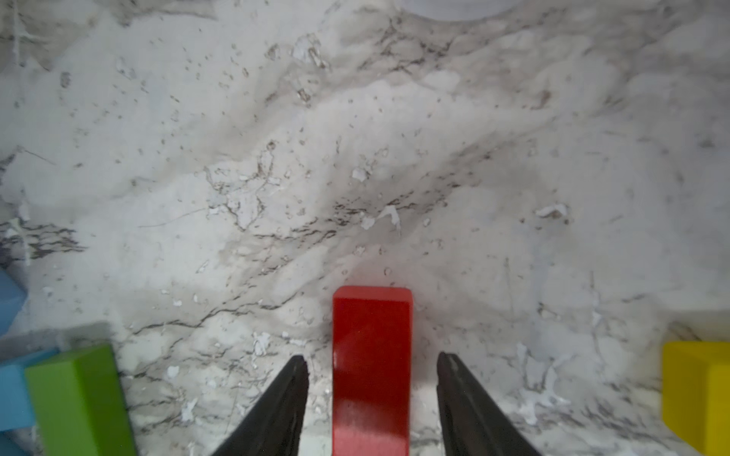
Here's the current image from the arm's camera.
**Question:** For this image, determine the depth of point 660,176. Roughly is fine.
**Answer:** That's 4 inches.

**Question:** Roughly how far is point 660,176 from point 395,308 in the actual scene? Roughly is fine.
**Answer:** I'd say 4 inches.

**Question:** Tell me how far into the scene point 122,339 sits, measured from the camera. Roughly is fine.
**Answer:** Approximately 5 inches.

**Question:** Point 127,42 or point 395,308, farther from camera?
**Answer:** It's point 127,42.

**Question:** Point 125,125 — depth? Roughly is fine.
**Answer:** About 5 inches from the camera.

**Question:** i need the depth for point 99,76
Roughly is fine.
**Answer:** The depth is 5 inches.

